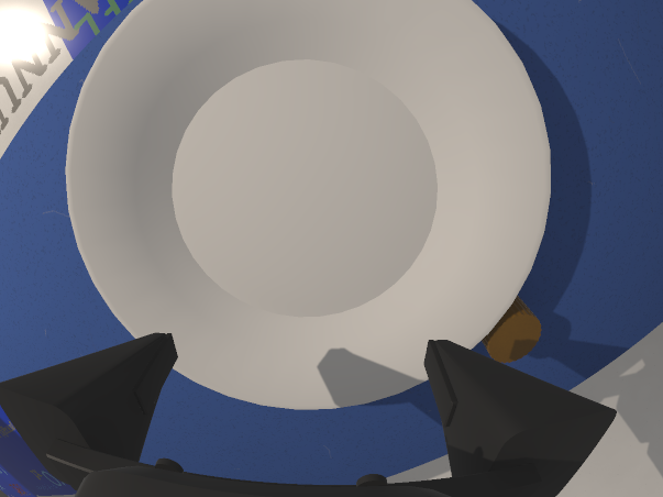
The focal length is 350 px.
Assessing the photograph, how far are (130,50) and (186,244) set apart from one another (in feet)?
0.254

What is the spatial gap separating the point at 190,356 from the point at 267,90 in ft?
0.363

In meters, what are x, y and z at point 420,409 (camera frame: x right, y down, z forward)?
(0.050, 0.090, 0.178)

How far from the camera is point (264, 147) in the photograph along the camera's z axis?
12.0 centimetres

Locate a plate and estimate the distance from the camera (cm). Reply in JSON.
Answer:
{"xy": [308, 184], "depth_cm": 12.5}

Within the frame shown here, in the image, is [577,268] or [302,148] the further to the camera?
[577,268]

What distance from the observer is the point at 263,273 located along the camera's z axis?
139mm

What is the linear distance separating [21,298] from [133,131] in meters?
0.138

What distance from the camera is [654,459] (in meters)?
0.266

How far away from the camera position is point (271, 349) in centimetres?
14.6

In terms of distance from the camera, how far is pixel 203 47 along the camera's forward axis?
0.099 m

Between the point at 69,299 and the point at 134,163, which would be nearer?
the point at 134,163

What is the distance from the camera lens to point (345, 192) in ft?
0.415

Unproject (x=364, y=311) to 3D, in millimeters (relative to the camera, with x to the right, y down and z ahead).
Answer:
(14, 26, 145)

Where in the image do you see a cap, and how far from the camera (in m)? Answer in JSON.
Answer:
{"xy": [514, 333], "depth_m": 0.135}

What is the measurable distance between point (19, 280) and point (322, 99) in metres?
0.190

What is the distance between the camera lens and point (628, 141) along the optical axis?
120 mm

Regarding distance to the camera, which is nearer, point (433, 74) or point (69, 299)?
point (433, 74)

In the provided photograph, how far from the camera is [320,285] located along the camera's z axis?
0.141 metres
